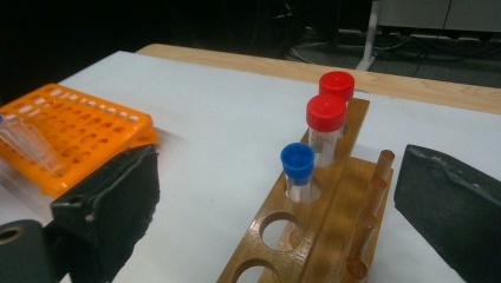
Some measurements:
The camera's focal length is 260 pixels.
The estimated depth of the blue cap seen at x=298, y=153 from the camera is 0.126 m.
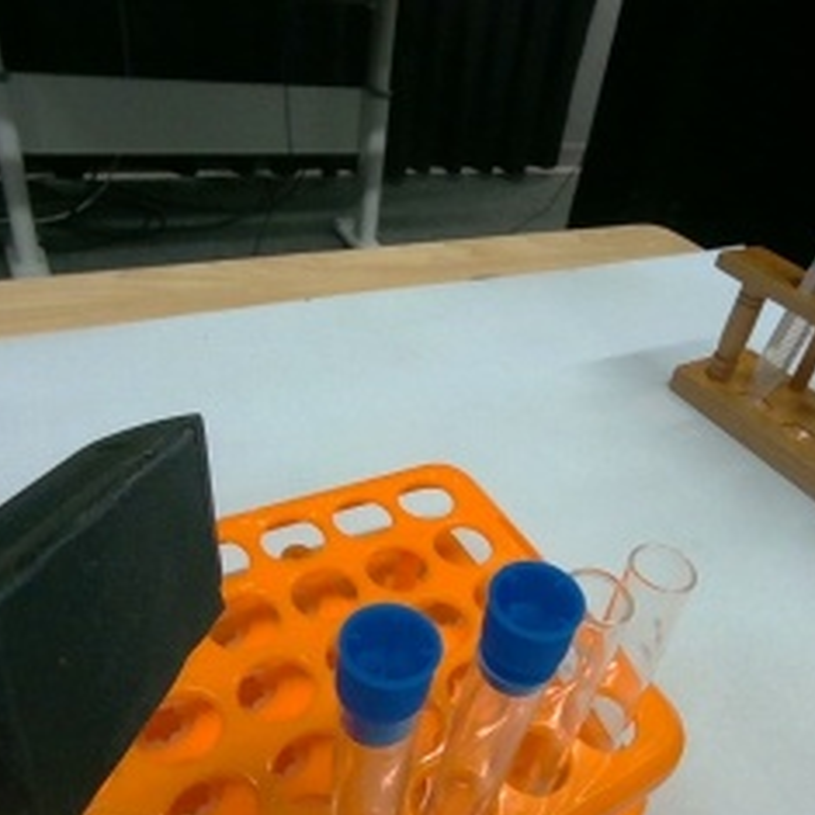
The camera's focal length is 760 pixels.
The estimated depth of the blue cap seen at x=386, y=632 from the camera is 0.120 m.
